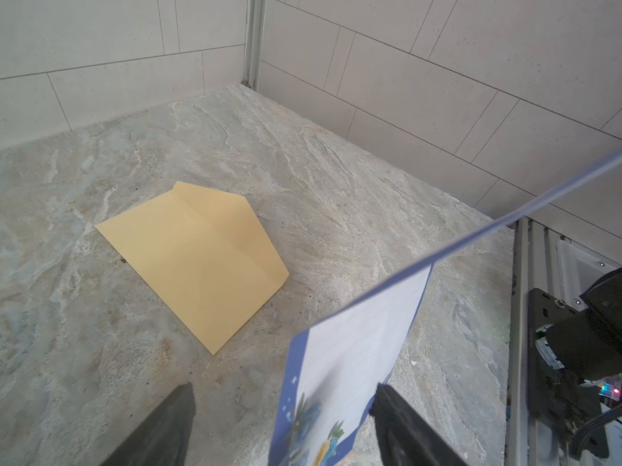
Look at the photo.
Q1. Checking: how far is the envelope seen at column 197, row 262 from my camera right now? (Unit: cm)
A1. roughly 31 cm

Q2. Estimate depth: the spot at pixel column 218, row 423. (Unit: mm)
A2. roughly 212 mm

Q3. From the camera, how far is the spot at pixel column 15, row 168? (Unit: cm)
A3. roughly 33 cm

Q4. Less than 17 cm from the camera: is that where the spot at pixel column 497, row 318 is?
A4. no

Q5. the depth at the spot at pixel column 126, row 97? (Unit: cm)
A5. roughly 49 cm

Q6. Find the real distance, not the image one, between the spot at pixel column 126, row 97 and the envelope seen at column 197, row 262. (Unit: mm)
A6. roughly 404 mm

